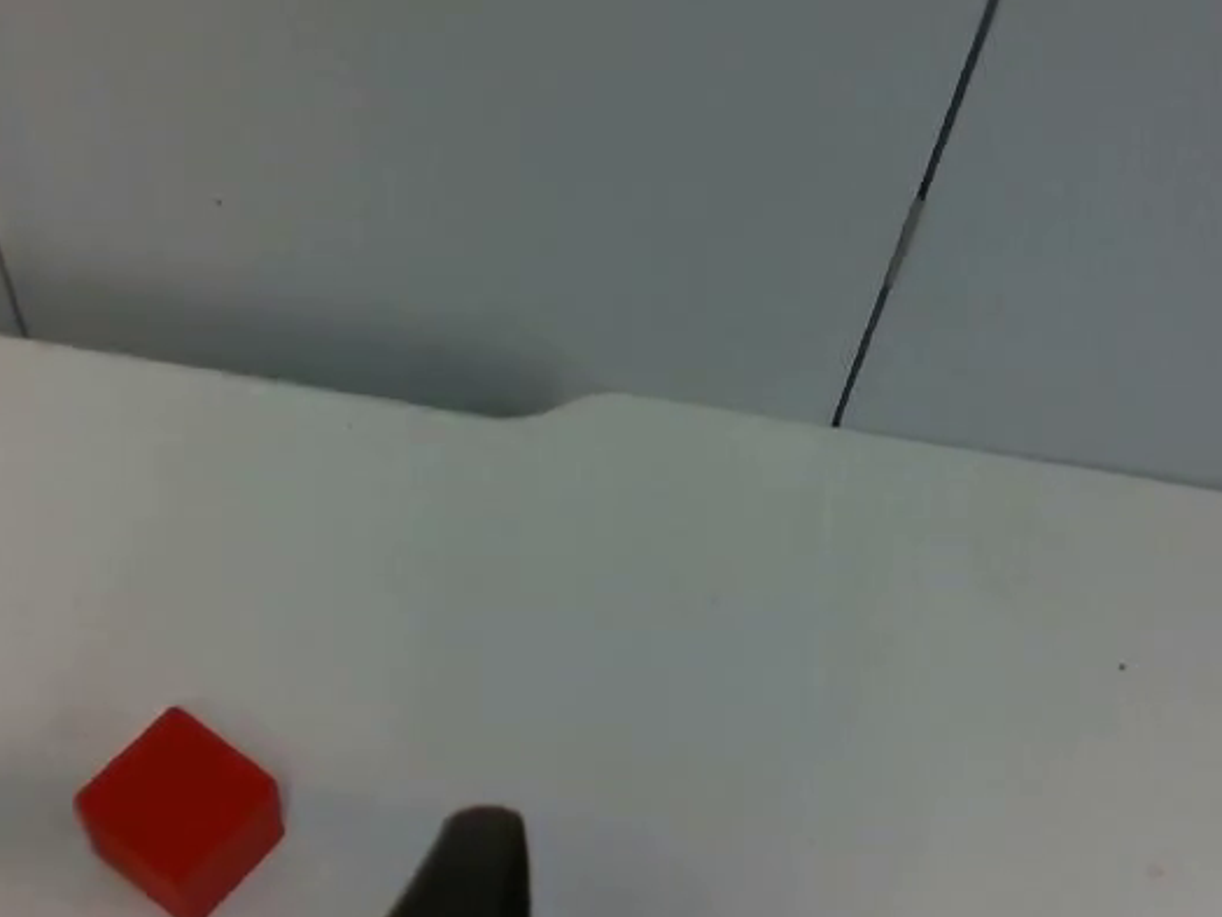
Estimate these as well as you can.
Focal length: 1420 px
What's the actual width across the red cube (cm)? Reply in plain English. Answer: Looks like 6.1 cm.
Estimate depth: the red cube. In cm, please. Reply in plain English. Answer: It's about 48.0 cm away.
